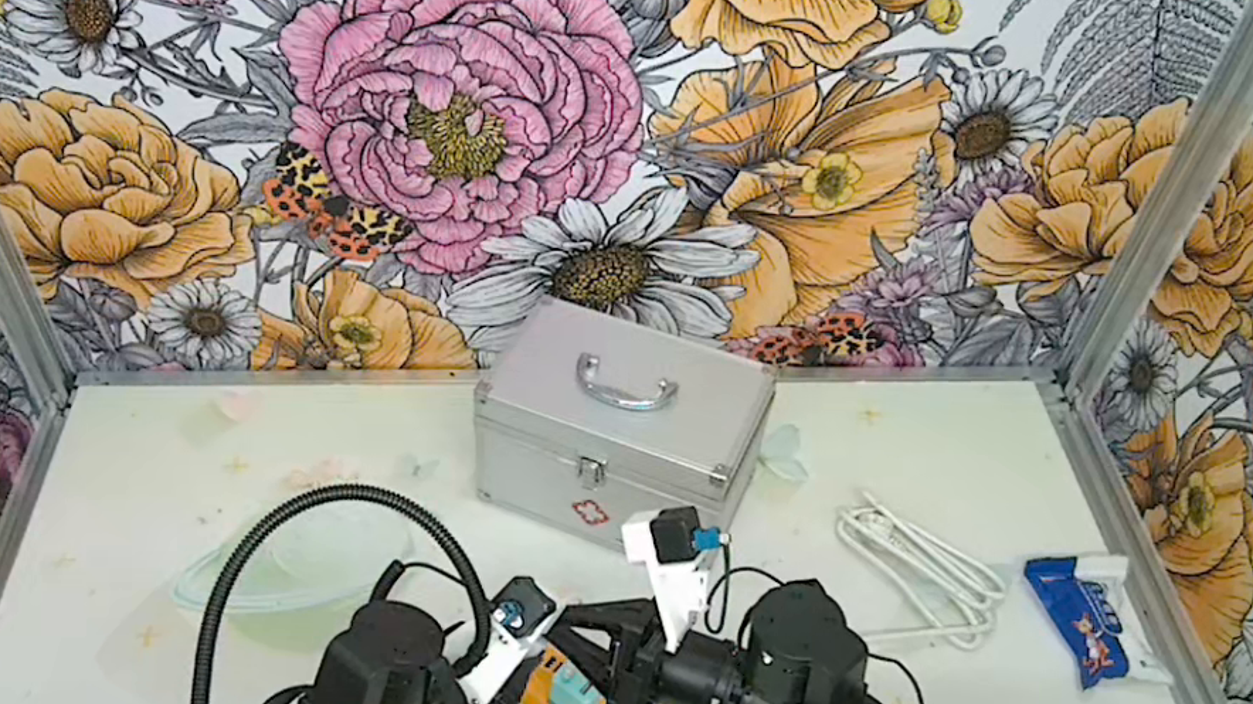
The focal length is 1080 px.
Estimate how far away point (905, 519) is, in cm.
108.2
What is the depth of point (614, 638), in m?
0.746
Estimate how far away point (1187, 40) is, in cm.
96.9
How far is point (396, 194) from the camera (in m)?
1.088
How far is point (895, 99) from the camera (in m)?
1.013
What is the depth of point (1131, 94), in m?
1.011
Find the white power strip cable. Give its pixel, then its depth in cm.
(954, 595), 103.1 cm
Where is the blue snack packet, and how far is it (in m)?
(1086, 615), 0.996 m
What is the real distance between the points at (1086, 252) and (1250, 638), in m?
0.426
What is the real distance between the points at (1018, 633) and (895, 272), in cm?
40.7
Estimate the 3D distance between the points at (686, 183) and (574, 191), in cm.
11.3
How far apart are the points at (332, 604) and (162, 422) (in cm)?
32.6
